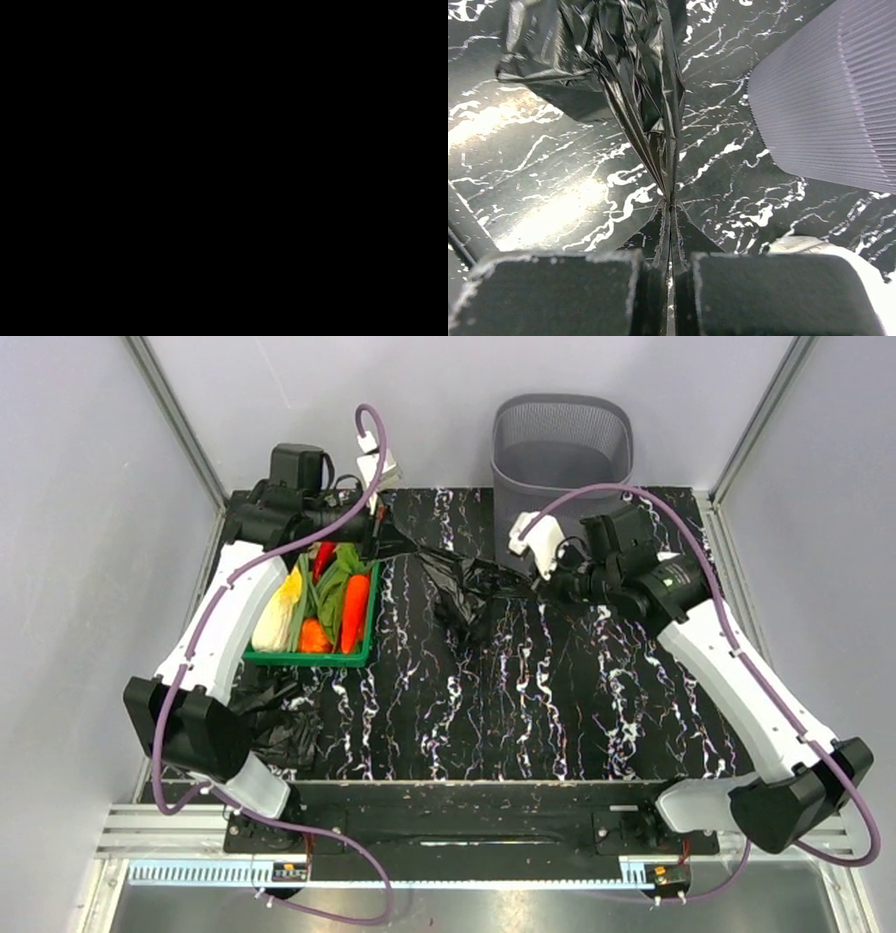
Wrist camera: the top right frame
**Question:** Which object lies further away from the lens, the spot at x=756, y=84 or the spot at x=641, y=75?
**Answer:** The spot at x=756, y=84.

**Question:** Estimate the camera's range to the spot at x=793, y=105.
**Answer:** 329 millimeters.

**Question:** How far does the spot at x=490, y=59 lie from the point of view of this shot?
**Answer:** 359 millimeters.

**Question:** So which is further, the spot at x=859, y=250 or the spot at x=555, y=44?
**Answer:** The spot at x=859, y=250.

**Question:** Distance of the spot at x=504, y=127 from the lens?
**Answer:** 365 millimeters.

